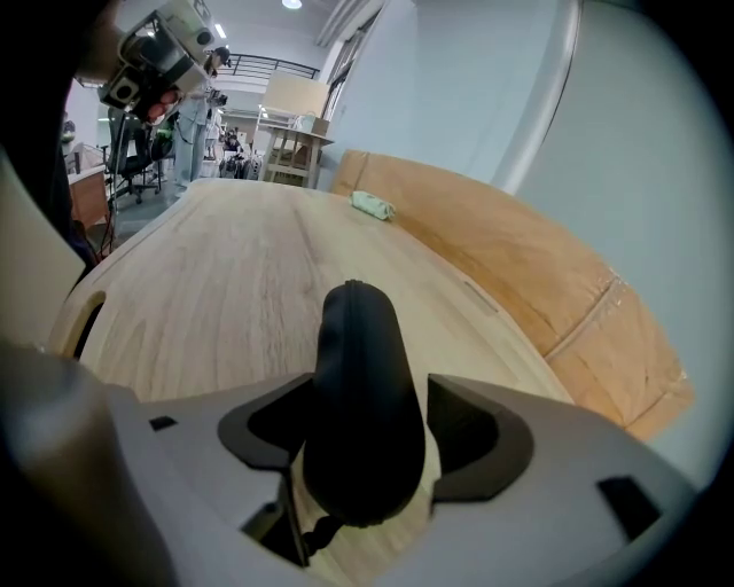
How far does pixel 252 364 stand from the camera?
0.382 ft

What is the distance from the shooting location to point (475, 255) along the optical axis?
0.456m

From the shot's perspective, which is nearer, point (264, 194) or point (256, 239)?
point (256, 239)

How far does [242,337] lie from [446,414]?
0.164 metres

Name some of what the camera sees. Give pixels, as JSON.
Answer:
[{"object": "black glasses case", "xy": [357, 401]}]

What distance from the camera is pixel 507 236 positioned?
0.376 metres

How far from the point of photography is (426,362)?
0.178m

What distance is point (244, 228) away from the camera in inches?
10.19

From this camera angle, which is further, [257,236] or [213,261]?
[257,236]

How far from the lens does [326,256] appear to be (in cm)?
27.9

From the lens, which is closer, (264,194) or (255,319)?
(255,319)

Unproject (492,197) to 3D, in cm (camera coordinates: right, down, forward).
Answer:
(36.2, -26.3, 39.7)

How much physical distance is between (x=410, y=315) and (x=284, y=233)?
26.1 centimetres

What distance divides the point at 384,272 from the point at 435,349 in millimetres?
157

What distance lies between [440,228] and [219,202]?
647mm

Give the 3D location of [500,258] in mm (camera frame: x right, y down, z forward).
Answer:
(364, -82, 396)

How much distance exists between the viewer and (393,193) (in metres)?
0.728

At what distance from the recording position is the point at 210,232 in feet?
0.710
